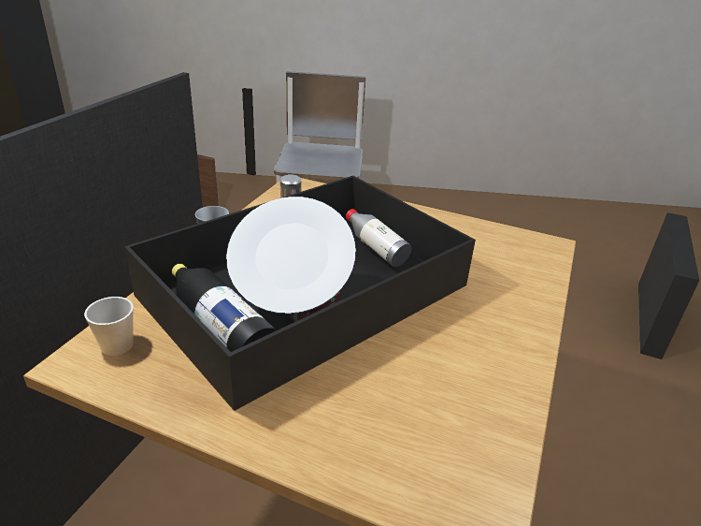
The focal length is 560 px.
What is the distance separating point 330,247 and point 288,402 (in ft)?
1.046

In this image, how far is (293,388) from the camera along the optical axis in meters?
0.969

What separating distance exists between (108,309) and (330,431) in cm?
47.3

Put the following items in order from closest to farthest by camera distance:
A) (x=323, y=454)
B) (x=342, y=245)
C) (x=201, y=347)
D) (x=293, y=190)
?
(x=323, y=454) < (x=201, y=347) < (x=342, y=245) < (x=293, y=190)

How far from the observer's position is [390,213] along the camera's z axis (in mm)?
1371

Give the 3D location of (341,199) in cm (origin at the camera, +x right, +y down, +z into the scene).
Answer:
(-2.3, -16.3, 144.6)

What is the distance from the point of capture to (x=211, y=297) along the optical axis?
103.2 cm

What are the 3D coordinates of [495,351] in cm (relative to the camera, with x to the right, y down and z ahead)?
(28.0, 17.0, 108.0)

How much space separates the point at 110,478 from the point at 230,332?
117.8 cm

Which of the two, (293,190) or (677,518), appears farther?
(677,518)

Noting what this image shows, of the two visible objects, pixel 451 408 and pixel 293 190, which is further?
pixel 293 190

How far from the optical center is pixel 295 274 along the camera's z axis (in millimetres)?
1084

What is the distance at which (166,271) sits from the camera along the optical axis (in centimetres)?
118.6

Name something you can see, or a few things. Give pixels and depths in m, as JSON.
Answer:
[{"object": "plate", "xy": [291, 255], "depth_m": 1.103}, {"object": "bottle", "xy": [379, 238], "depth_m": 1.256}, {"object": "cup", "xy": [114, 332], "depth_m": 0.978}]

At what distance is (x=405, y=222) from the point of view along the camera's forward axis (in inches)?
52.73

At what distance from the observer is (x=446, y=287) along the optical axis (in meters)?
1.206

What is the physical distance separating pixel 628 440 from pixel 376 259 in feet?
4.542

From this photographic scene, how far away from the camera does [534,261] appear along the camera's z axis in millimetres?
1364
